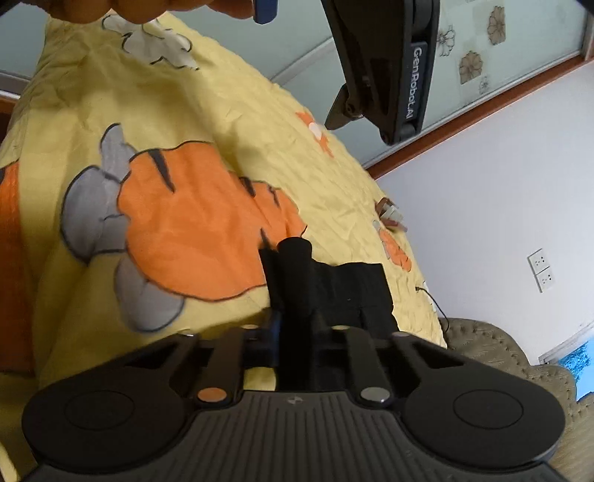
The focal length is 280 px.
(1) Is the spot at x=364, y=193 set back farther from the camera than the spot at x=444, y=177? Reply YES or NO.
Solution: NO
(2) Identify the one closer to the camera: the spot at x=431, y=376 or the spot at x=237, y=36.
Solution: The spot at x=431, y=376.
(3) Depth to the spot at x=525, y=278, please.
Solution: 87.7 cm, roughly.
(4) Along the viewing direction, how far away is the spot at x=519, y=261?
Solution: Somewhere near 90.1 cm.
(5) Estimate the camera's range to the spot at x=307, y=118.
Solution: 39.5 cm, roughly.
